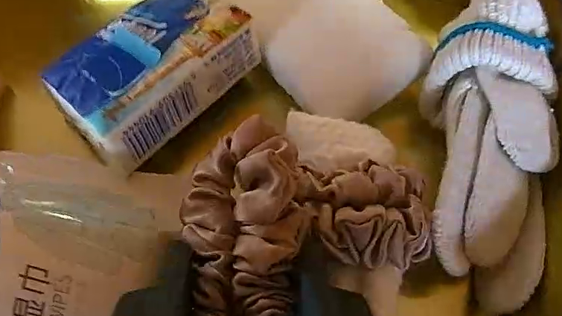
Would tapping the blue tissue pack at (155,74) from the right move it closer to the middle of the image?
No
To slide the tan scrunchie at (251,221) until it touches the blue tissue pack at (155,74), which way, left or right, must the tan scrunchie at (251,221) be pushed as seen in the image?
Left
